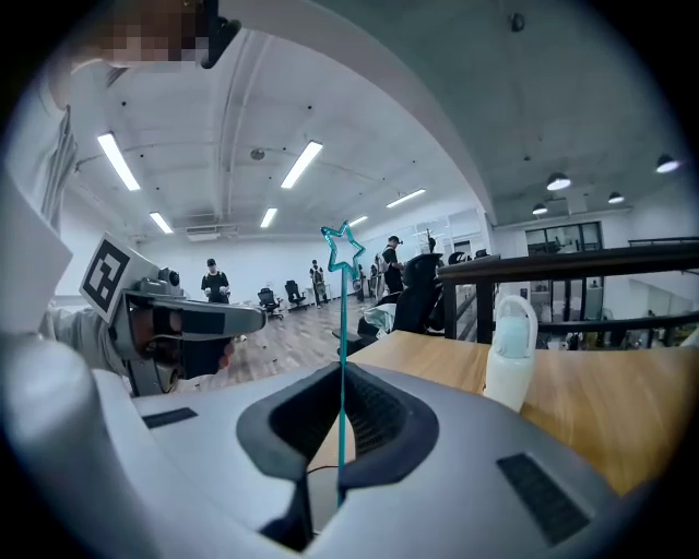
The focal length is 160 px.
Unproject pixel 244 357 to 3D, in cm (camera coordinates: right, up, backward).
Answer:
(-163.3, -122.1, -224.4)

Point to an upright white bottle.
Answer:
(511, 355)

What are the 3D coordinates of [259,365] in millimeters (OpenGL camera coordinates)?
(-1198, -1157, -1968)

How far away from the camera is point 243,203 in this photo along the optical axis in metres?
3.924

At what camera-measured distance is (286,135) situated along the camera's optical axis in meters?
2.242

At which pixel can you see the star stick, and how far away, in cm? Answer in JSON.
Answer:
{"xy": [344, 246], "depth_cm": 563.7}

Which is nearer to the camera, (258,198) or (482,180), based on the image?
(482,180)

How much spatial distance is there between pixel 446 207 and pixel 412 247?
1.597 m

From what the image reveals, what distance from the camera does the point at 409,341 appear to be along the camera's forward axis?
58.8 centimetres

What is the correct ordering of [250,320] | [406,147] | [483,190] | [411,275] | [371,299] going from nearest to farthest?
[250,320] < [411,275] < [483,190] < [406,147] < [371,299]

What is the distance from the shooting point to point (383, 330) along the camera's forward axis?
1.253 metres

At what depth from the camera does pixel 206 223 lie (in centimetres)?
373.7

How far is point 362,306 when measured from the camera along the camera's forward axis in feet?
15.754

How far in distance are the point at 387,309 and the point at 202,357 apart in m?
1.238

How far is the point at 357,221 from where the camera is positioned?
221.48 inches

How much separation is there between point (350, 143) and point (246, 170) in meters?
2.236

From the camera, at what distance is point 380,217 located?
561.8 cm

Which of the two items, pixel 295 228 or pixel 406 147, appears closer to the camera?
pixel 406 147

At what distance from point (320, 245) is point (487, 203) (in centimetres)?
540.8
